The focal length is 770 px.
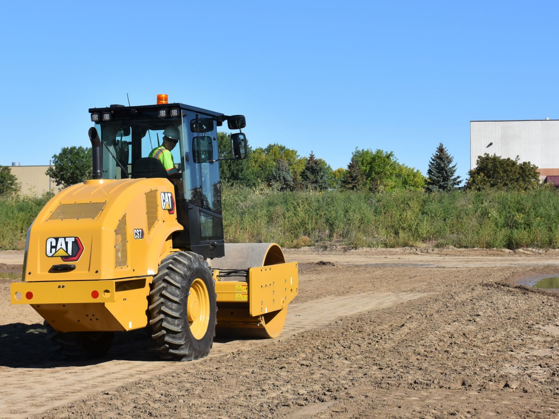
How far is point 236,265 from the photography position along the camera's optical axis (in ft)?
35.7

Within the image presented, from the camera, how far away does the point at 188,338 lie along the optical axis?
8.96 m

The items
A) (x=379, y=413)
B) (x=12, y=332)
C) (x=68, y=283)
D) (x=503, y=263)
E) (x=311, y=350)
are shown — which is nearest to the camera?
(x=379, y=413)

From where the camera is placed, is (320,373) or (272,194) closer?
(320,373)

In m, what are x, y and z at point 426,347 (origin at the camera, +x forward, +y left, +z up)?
(9.92, -1.88, -1.77)

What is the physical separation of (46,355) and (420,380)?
4.85 metres

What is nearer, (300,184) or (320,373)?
(320,373)

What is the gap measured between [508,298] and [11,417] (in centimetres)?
1138

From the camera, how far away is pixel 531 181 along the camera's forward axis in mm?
66644

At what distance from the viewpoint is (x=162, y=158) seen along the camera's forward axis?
32.1 ft

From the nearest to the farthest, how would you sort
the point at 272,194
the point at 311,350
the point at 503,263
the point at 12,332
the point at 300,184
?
the point at 311,350 → the point at 12,332 → the point at 503,263 → the point at 272,194 → the point at 300,184

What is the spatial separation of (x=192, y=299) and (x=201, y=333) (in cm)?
42

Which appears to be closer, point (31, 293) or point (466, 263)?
point (31, 293)

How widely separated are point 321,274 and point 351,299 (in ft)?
20.5

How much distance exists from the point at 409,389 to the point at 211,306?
9.50ft

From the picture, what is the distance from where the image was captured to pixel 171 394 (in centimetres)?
739

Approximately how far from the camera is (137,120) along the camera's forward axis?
32.1ft

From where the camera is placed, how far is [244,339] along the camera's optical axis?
36.0 feet

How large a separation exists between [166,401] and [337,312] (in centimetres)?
698

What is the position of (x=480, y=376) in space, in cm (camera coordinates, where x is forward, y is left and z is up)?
(807, -209, -174)

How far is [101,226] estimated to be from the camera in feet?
26.5

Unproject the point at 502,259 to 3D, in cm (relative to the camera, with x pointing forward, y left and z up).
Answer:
(2732, -789, -177)

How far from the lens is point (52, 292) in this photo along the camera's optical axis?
806 centimetres
